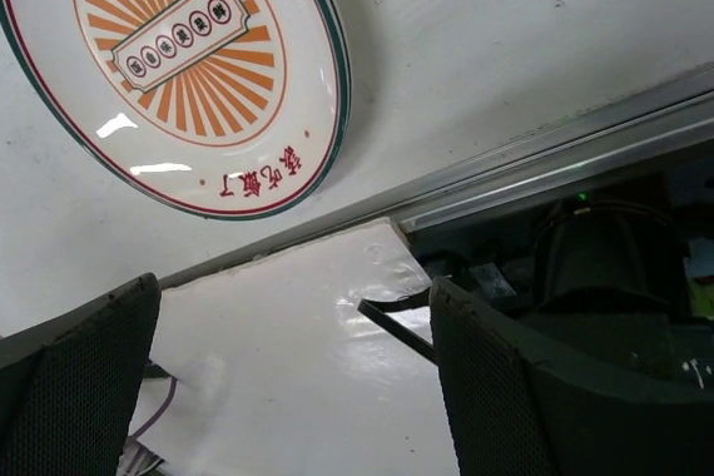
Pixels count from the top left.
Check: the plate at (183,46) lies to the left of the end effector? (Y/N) Y
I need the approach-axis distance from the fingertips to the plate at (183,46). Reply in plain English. Approximately 6 inches.
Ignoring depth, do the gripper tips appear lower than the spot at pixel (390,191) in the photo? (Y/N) Y.
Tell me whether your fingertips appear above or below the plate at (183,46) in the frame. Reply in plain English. The fingertips appear below the plate at (183,46) in the frame.
